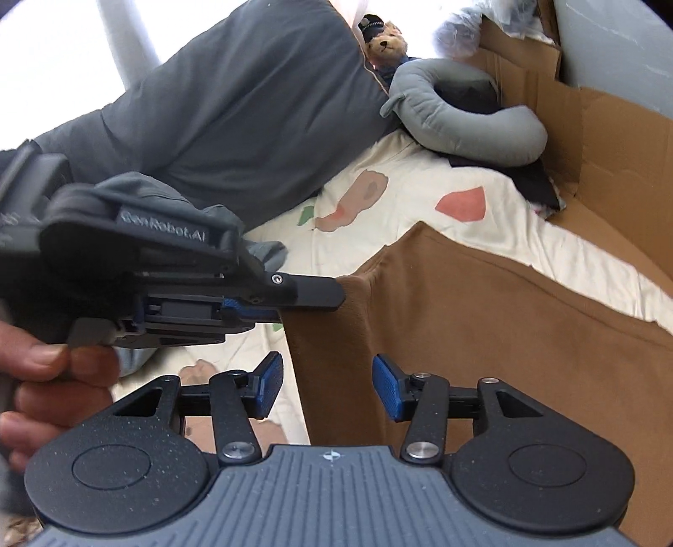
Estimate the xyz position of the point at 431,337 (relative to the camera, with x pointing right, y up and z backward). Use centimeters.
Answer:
(9.7, -5.3, -31.1)

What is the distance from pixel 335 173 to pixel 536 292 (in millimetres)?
409

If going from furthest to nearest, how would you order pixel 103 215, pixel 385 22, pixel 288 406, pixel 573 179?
pixel 385 22
pixel 573 179
pixel 288 406
pixel 103 215

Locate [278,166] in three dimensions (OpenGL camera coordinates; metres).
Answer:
(-0.108, 0.219, -0.532)

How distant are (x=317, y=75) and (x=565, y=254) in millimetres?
514

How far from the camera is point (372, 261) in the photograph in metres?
0.398

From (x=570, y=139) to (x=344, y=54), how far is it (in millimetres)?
458

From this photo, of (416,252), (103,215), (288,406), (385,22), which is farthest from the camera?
(385,22)

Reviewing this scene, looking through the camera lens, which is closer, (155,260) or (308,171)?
(155,260)

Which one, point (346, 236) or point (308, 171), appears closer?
point (346, 236)

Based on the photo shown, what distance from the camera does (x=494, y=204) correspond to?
372 millimetres

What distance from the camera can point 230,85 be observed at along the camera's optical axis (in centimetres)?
46.3

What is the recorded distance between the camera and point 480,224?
374 millimetres

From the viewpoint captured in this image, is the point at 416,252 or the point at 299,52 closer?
the point at 416,252

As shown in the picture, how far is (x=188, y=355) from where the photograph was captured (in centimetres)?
39.1

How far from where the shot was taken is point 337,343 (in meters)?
0.170

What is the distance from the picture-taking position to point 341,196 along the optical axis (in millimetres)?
542

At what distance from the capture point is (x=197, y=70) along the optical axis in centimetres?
44.4

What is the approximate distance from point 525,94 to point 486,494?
25.98 inches

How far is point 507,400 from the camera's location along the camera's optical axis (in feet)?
0.247

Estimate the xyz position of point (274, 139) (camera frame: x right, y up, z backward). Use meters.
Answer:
(-0.114, 0.267, -0.513)

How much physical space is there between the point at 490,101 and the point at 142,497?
0.686 meters

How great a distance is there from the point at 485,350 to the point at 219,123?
559 mm
